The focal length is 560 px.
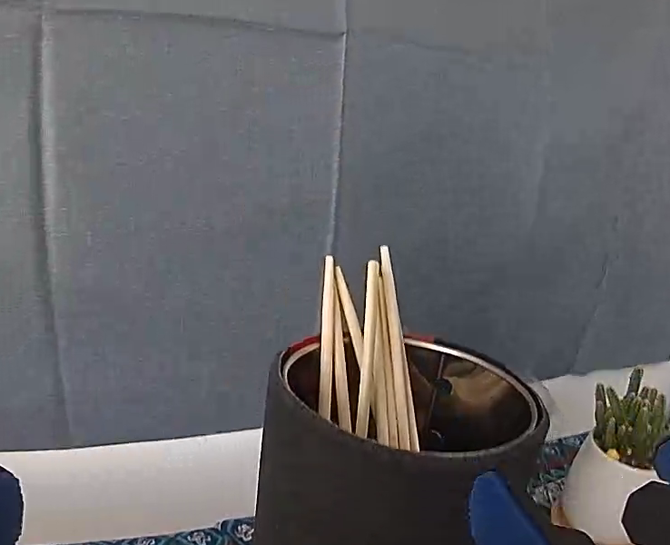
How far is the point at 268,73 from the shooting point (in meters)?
0.361

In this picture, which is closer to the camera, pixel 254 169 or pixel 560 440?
pixel 254 169

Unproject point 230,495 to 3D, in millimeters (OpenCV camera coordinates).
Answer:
(-82, 182, 426)

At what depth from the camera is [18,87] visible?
0.290 metres

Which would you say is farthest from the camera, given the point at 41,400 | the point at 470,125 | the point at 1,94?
the point at 470,125

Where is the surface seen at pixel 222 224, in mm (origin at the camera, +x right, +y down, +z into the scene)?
(-76, -33, 375)

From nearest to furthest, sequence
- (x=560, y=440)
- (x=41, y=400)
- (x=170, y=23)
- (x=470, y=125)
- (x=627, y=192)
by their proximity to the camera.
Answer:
(x=170, y=23) → (x=41, y=400) → (x=470, y=125) → (x=560, y=440) → (x=627, y=192)

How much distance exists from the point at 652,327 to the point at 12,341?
2.422ft

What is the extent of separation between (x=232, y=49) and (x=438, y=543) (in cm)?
31.2

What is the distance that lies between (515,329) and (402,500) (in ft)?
1.347

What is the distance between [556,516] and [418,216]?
0.834 feet

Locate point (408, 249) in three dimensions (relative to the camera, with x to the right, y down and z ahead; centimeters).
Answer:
(5.9, -1.9, 45.0)

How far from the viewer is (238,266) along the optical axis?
1.275ft

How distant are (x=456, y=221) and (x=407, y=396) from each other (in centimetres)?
27.1

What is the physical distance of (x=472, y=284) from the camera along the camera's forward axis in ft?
1.617

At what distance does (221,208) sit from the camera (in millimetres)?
372

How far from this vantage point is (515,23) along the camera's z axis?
0.446 meters

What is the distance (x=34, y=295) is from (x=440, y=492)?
289 mm

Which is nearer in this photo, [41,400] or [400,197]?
[41,400]

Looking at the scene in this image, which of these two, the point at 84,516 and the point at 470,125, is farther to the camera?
the point at 470,125

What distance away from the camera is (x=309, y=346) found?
0.749 feet

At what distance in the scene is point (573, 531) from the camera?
86mm

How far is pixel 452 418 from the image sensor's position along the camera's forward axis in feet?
0.797
